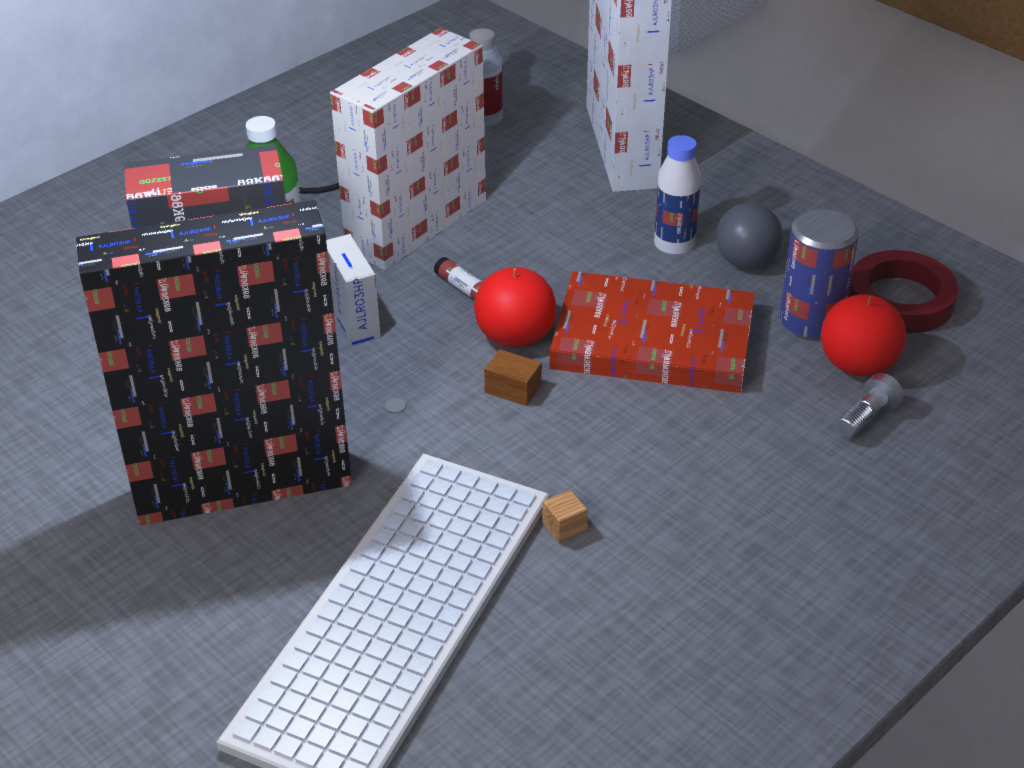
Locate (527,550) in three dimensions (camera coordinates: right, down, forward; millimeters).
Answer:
(14, 149, 1399)

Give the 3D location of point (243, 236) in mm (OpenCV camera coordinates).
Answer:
(-217, -119, 1267)

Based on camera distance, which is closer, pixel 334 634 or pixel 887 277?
pixel 334 634

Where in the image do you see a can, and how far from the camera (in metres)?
(817, 269), 1.553 metres

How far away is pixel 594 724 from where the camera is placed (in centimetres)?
125.8

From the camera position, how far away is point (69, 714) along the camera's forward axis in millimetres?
1269

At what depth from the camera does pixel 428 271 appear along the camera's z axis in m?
1.707

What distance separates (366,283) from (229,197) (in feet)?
0.547

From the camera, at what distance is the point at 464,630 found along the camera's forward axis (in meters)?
1.315

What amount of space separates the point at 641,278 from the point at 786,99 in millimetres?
1594

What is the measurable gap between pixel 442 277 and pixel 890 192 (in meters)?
1.475

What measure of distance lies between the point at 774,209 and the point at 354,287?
519 mm

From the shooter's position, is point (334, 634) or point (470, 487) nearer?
point (334, 634)

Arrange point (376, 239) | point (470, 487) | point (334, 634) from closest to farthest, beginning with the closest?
point (334, 634)
point (470, 487)
point (376, 239)

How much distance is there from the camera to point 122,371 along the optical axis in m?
1.306

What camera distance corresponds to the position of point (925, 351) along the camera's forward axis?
63.01 inches

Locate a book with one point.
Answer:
(653, 331)

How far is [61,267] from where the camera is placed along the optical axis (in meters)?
1.717

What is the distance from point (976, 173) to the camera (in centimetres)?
296.0
